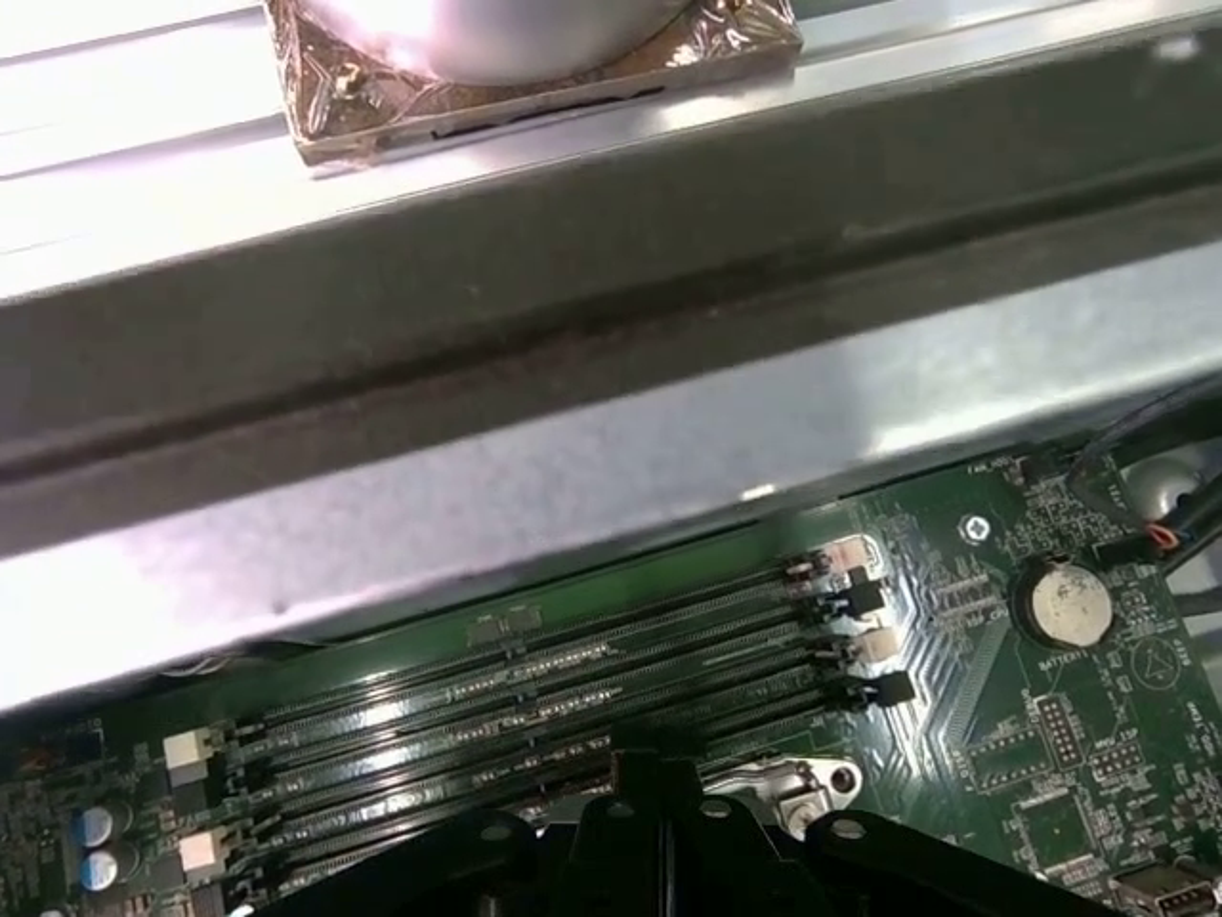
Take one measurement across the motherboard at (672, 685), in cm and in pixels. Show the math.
Physical span ≈ 25.0 cm
Edge pixels: (186, 685), (1207, 685)
Apparent span = 1207 - 186 = 1021 px
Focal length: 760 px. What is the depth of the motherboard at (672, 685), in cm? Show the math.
Distance = focal length * physical span / apparent span = 760 * 25.0 / 1021 = 18.6 cm
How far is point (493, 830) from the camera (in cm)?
10.2
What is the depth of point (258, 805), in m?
0.17
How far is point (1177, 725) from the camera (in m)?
0.18
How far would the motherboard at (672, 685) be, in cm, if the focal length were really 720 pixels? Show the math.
Distance = focal length * physical span / apparent span = 720 * 25.0 / 1021 = 17.6 cm
